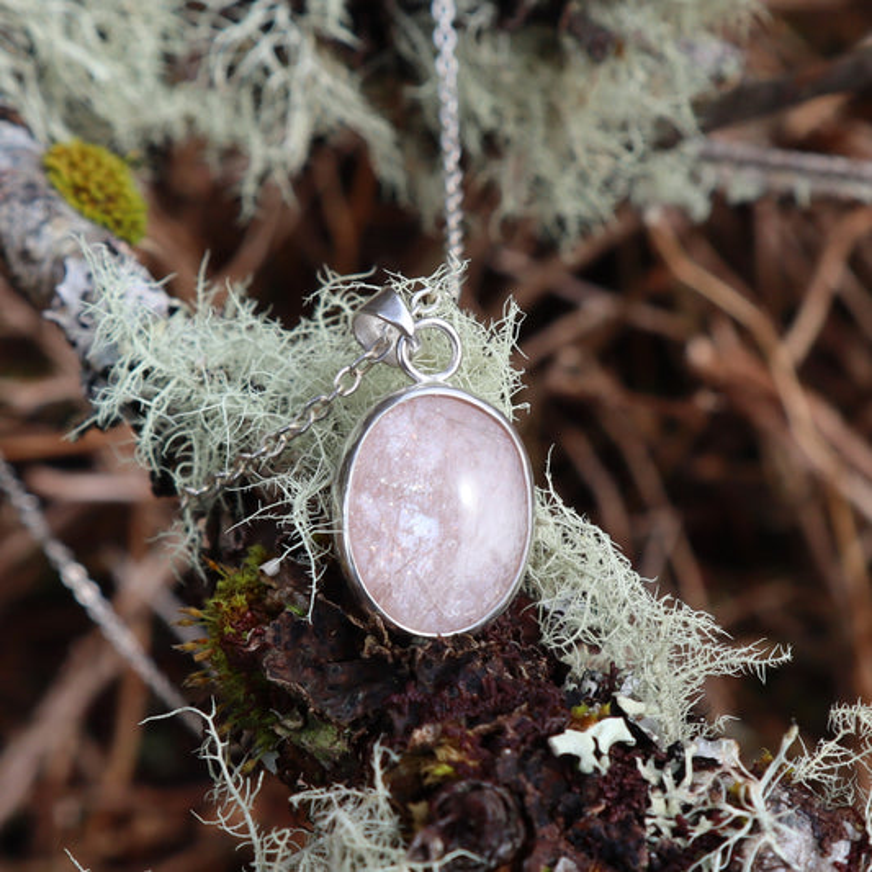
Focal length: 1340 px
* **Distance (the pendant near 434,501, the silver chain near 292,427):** 12 mm
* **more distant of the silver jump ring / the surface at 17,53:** the surface at 17,53
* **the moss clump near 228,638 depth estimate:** 93 mm
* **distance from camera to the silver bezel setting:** 94 mm
